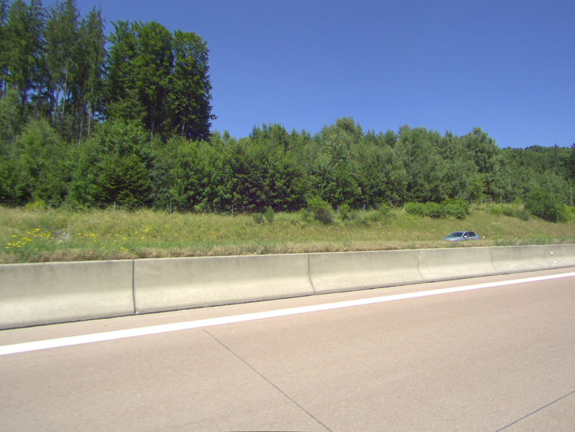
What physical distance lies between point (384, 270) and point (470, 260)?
3.77 metres

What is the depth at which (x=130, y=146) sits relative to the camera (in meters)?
40.8

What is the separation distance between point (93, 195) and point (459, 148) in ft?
238

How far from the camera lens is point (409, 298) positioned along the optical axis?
7.05 meters

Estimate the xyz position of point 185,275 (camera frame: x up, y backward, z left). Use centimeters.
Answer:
(-99, -606, 178)

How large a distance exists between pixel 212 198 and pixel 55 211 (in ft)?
50.6

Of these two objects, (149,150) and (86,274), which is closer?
(86,274)

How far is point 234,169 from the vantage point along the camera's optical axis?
42224 millimetres

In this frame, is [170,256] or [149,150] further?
[149,150]

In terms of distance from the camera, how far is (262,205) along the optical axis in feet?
138

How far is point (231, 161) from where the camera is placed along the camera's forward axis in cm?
4081

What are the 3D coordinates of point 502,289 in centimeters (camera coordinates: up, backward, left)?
(-158, -811, -476)

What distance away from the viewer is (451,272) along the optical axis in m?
10.0

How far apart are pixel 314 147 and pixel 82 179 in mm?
32880

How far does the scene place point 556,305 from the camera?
6.79 metres

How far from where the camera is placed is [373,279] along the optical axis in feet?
27.4

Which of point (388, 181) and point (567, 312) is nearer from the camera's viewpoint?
point (567, 312)

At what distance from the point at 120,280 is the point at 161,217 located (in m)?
26.6

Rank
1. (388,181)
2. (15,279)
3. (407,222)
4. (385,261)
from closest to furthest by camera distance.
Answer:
(15,279) → (385,261) → (407,222) → (388,181)

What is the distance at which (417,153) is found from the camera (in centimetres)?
6698

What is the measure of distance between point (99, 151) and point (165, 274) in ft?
115

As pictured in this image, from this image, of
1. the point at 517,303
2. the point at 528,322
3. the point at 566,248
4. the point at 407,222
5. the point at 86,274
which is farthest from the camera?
the point at 407,222

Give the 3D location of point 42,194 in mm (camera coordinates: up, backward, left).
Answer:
(2042, -33383, 23942)
